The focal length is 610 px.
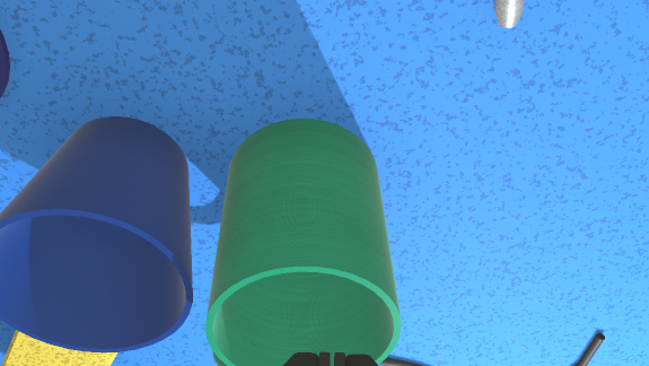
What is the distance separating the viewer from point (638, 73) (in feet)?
0.959

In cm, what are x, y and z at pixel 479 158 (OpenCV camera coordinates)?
(8.2, -1.3, 32.2)

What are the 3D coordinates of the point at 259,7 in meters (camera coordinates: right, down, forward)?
(-0.029, -0.077, 0.266)

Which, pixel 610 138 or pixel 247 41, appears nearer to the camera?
pixel 247 41

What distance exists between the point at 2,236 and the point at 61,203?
0.052m

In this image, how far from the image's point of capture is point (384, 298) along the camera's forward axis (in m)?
0.239

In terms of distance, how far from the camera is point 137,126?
29.4 cm

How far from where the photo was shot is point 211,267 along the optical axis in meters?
0.370

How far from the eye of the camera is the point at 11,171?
31.9cm

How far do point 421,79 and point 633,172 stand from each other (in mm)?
136

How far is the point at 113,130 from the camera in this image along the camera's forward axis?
11.25 inches

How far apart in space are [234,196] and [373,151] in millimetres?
80

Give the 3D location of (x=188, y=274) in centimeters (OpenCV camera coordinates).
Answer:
(-5.7, 3.8, 25.2)

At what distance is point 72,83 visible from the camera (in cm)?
28.7

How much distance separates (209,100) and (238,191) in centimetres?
4.9

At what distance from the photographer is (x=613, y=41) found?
281 mm

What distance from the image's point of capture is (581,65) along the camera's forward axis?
28.8cm

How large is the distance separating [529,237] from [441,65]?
13.3 centimetres

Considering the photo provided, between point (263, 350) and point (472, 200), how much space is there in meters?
0.143
